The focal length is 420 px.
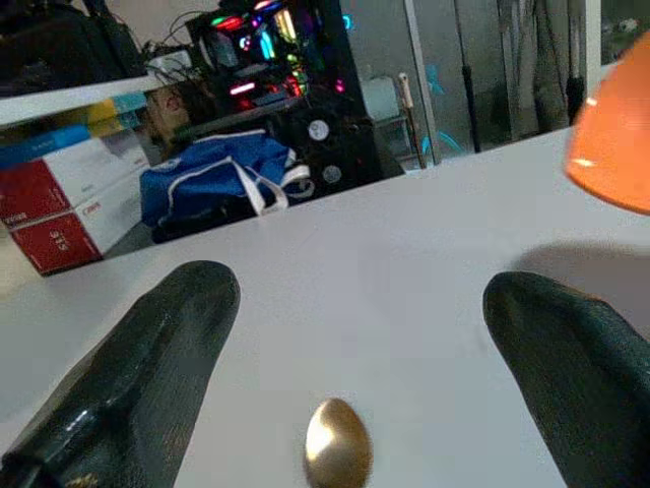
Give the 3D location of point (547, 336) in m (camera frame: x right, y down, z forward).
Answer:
(0.041, 0.017, 0.077)

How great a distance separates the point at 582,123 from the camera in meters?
0.32

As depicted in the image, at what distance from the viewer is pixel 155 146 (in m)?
1.16

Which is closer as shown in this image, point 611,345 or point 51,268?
point 611,345

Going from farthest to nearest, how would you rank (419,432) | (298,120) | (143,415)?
(298,120) > (419,432) > (143,415)

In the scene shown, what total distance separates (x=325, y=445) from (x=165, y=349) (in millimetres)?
211

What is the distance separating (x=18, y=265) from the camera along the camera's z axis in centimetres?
80.8

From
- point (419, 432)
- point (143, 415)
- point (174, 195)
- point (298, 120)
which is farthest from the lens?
point (298, 120)

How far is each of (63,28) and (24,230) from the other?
0.45 meters

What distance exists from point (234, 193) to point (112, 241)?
0.30m

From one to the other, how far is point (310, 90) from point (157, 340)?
103.3 centimetres

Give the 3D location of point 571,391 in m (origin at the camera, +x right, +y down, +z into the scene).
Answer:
(0.042, 0.025, 0.071)

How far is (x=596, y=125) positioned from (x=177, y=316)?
0.35 m

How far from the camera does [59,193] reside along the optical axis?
780 millimetres

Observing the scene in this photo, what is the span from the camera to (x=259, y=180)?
806 mm

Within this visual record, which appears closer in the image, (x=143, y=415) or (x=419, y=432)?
(x=143, y=415)

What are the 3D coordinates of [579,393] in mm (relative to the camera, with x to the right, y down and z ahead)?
(42, 25, 68)

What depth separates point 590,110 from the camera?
319mm

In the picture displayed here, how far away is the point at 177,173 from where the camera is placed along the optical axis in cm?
80.1

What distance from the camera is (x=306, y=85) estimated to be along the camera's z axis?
1.19 m

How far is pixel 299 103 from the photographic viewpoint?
3.288 ft

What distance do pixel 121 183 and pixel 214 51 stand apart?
1.564ft
